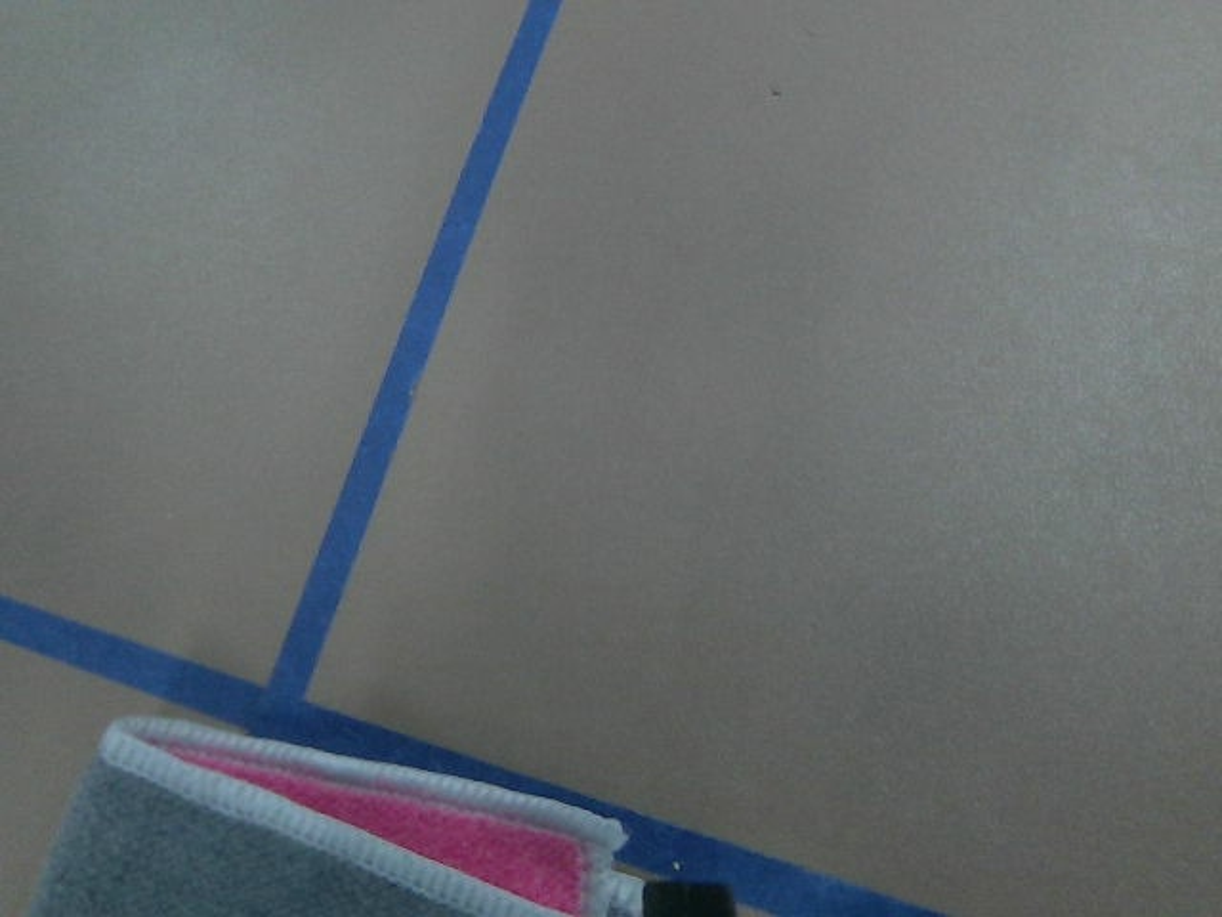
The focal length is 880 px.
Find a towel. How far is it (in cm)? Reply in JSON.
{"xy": [193, 820], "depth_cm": 17.6}
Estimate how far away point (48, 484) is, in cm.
23.6
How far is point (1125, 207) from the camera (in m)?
0.21
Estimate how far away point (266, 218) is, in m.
0.25
